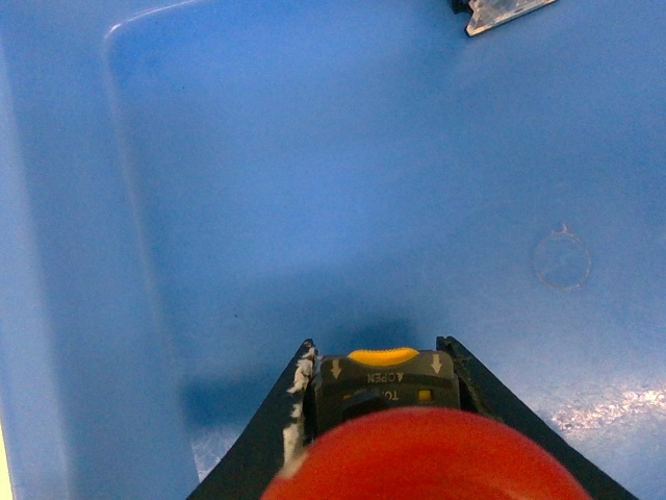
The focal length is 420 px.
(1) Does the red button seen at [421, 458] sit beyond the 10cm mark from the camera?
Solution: No.
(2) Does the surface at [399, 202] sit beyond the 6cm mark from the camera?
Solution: Yes.
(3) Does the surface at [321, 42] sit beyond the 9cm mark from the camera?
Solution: Yes.
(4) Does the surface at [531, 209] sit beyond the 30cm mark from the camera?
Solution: No.
